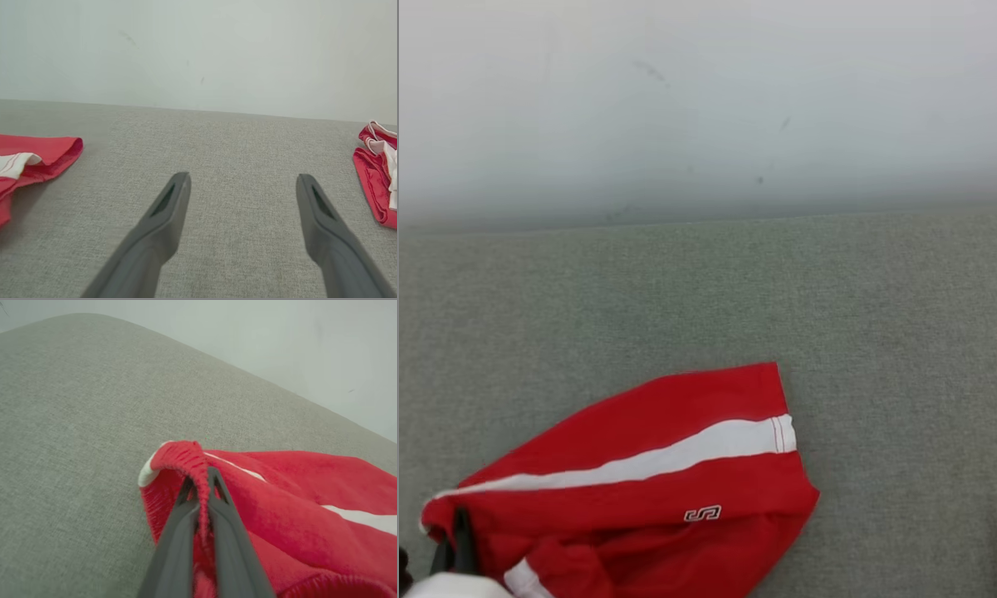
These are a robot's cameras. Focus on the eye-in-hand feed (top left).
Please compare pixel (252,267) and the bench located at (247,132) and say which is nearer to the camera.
The closer one is pixel (252,267).
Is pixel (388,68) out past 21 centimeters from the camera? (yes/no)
Yes.
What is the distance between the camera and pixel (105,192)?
Approximately 25.6 centimeters.
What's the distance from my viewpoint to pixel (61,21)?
Somewhere near 61.1 centimeters.
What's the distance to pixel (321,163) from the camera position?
Somewhere near 28.7 centimeters.
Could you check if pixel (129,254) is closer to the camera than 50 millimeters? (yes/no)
No.
